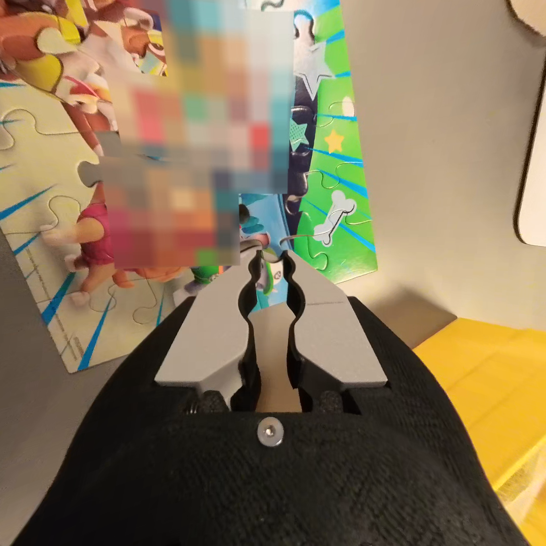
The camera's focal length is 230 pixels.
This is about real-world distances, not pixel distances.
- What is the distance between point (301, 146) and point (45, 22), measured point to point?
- about 0.150 meters
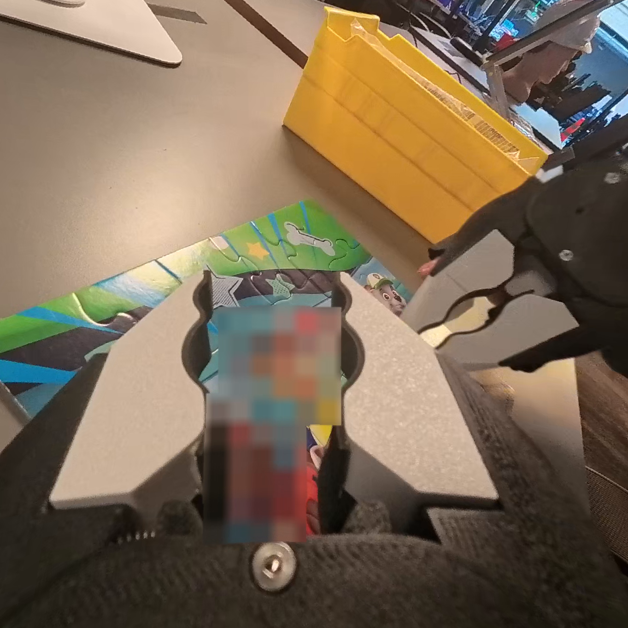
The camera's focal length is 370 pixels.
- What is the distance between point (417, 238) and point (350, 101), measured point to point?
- about 0.147 meters
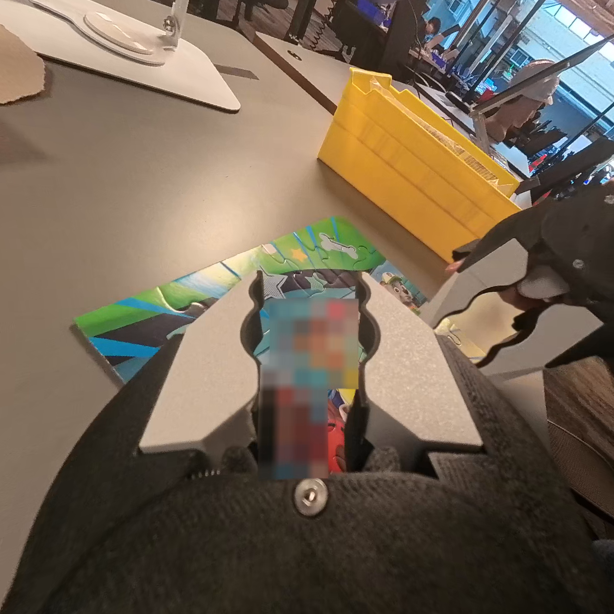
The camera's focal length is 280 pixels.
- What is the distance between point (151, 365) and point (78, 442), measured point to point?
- about 0.023 meters
